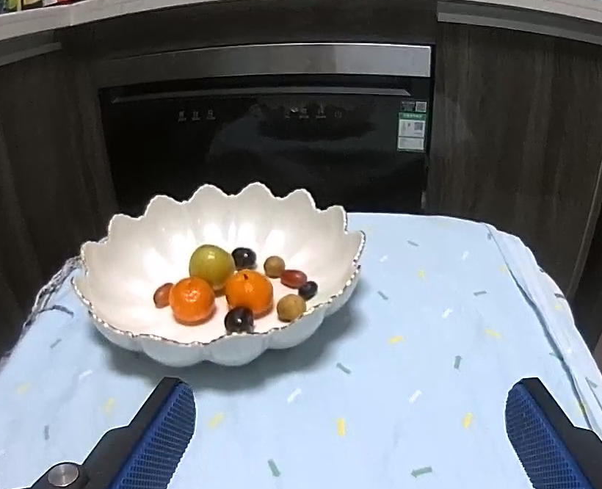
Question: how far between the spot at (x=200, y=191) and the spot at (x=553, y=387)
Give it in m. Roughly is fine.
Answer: 0.44m

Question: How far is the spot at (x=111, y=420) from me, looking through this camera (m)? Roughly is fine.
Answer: 0.32m

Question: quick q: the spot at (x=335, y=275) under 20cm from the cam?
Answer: No

